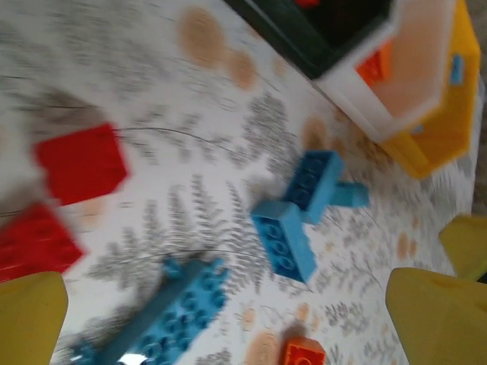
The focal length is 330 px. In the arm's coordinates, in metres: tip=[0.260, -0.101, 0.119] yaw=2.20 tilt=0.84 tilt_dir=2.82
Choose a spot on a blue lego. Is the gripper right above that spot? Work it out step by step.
Blue lego: at (277, 219)
Spot straight below the gripper: (90, 230)
Gap right in the picture ≈ 0.120 m
Gap up in the picture ≈ -0.006 m (as if seen from straight overhead; perspective puts the point's pixel above the landing spot)
Picture right, in the arm's axes = (cos(yaw), sin(yaw)) = (cos(2.20), sin(2.20)) = (-0.589, 0.808)
Picture up, in the arm's axes = (-sin(yaw), cos(yaw)) = (-0.808, -0.589)
Move = gap right · picture right + gap up · picture up = 0.120 · (-0.589, 0.808) + (-0.006) · (-0.808, -0.589) = (-0.066, 0.100) m
New position = tip + move = (0.260, -0.101) + (-0.066, 0.100) = (0.194, -0.001) m
Distance to move = √((-0.066)² + 0.100²) = 0.120 m
Lined up (within 0.02 m)? 0.120 ≥ 0.02, so no
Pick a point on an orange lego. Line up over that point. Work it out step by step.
Orange lego: at (303, 351)
Spot straight below the gripper: (90, 230)
Gap right in the picture ≈ 0.169 m
Gap up in the picture ≈ -0.126 m
Picture right, in the arm's axes = (cos(yaw), sin(yaw)) = (cos(2.20), sin(2.20)) = (-0.589, 0.808)
Picture up, in the arm's axes = (-sin(yaw), cos(yaw)) = (-0.808, -0.589)
Move = gap right · picture right + gap up · picture up = 0.169 · (-0.589, 0.808) + (-0.126) · (-0.808, -0.589) = (0.002, 0.211) m
New position = tip + move = (0.260, -0.101) + (0.002, 0.211) = (0.262, 0.110) m
Distance to move = √(0.002² + 0.211²) = 0.211 m
Lined up to begin with (within 0.02 m)? 0.211 ≥ 0.02, so no
